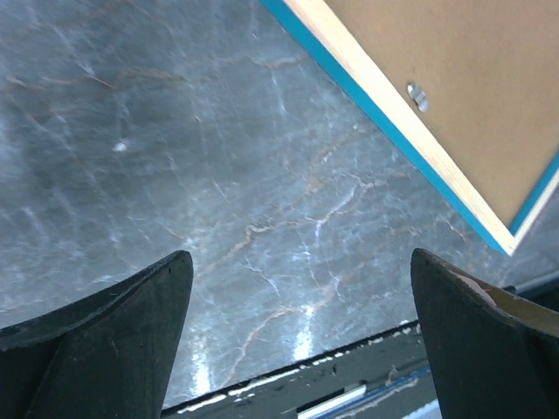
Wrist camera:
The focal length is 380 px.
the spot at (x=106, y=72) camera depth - 6.2 inches
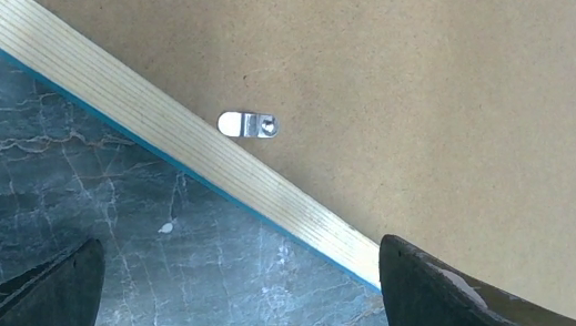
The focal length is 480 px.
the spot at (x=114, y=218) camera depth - 5.9 inches
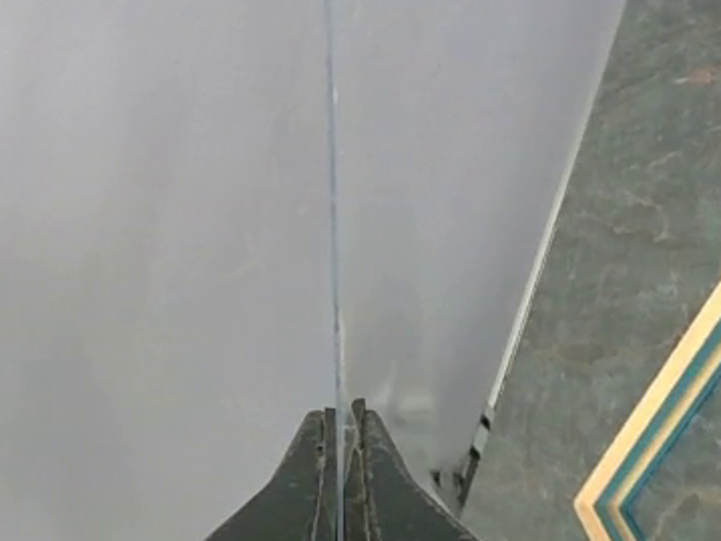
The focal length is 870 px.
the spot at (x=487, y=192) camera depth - 28.4 inches
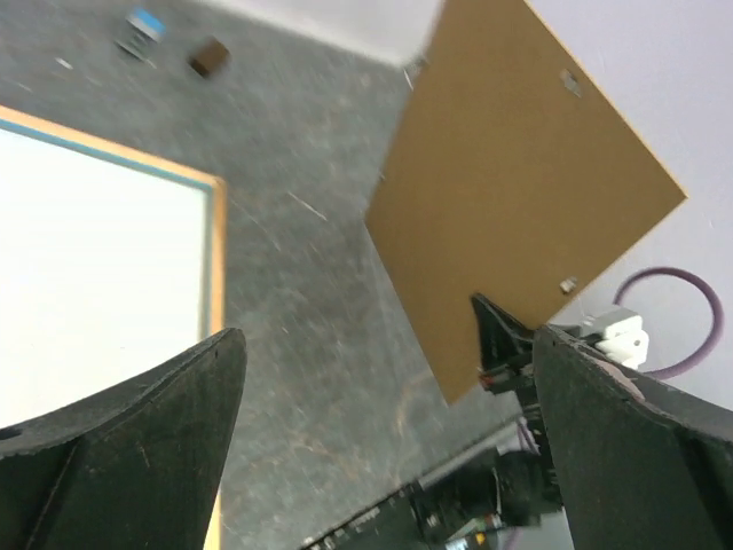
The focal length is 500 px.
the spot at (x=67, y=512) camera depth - 2.7 inches
